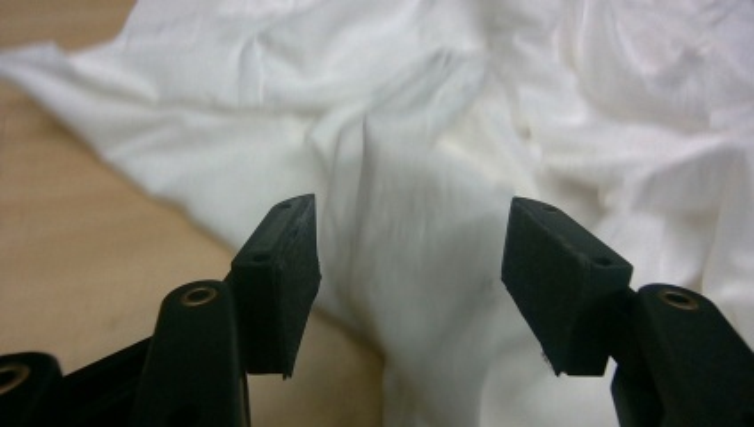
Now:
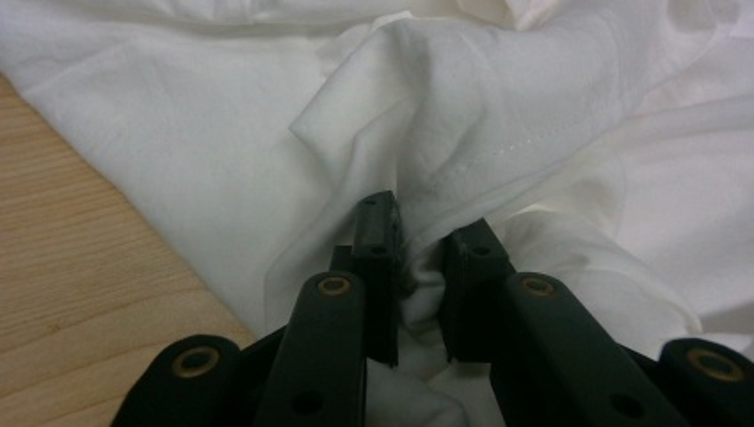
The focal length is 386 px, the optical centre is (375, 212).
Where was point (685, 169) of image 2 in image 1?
hidden
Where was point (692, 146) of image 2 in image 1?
hidden
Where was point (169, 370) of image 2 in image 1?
on the gripper
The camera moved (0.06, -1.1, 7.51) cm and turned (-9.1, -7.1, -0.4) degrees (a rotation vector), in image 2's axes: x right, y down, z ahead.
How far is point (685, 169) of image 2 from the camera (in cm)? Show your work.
Match in image 1: hidden, so can't triangulate
Depth ≈ 13.3 cm
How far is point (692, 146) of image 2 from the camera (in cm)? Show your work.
Match in image 1: hidden, so can't triangulate
Depth ≈ 13.8 cm
